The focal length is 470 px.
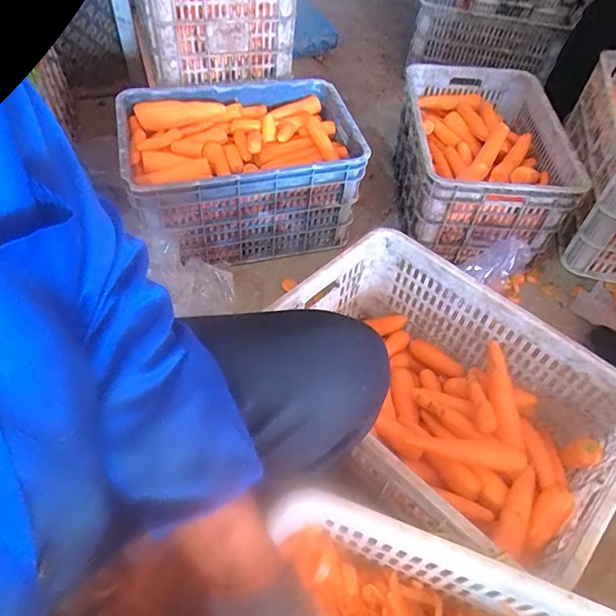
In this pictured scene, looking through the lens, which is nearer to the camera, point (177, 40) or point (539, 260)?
point (177, 40)

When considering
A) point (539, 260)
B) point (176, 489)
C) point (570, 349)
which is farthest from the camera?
point (539, 260)

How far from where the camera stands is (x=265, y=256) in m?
1.17

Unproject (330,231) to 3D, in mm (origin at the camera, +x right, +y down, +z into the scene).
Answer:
(57, -195, 1184)

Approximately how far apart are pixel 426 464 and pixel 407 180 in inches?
30.51

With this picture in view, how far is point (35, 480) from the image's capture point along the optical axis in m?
0.24

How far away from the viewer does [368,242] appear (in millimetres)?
870

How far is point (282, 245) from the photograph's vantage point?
116.8 centimetres

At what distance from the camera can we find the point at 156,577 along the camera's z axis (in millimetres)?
733

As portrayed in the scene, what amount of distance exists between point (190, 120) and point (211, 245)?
31.5cm

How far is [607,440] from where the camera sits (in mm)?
751

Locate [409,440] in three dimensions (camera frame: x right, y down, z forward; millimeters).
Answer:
(160, 209, 732)

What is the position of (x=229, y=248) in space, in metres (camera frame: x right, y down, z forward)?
(-0.190, -0.144, 1.123)

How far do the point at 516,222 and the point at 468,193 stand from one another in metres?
0.17

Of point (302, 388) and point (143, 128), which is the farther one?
point (143, 128)

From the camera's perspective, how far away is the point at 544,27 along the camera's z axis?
5.085 ft

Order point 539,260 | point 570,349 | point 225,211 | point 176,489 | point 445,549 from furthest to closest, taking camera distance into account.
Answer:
1. point 539,260
2. point 225,211
3. point 570,349
4. point 445,549
5. point 176,489

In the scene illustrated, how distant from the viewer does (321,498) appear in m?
0.53

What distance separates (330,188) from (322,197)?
1.14 inches

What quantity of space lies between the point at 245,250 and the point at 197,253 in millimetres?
118

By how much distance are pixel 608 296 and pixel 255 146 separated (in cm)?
93.1

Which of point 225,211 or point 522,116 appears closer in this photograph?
point 225,211

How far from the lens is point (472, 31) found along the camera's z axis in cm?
165.7
